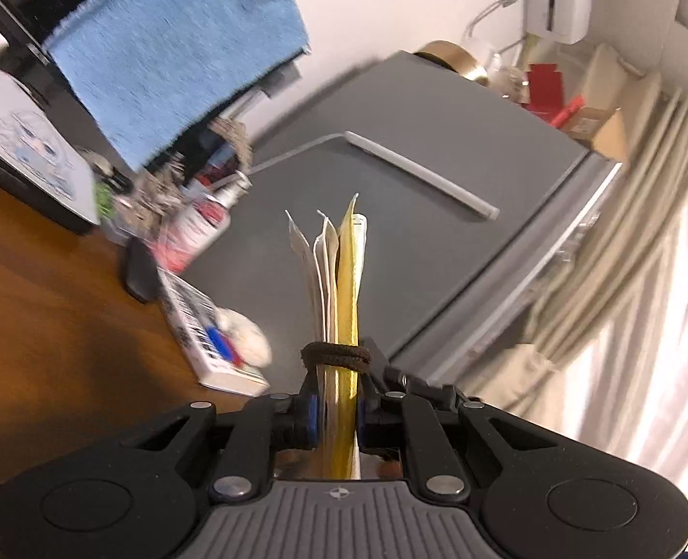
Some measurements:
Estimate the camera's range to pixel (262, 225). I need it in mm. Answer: about 607 millimeters
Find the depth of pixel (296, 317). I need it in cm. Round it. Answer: about 52 centimeters
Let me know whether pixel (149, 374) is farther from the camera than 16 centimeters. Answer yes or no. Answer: yes
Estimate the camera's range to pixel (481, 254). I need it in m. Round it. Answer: about 0.49 meters
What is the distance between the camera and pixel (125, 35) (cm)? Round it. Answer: about 33 centimeters
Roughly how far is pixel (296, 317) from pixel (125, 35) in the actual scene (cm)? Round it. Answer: about 48 centimeters
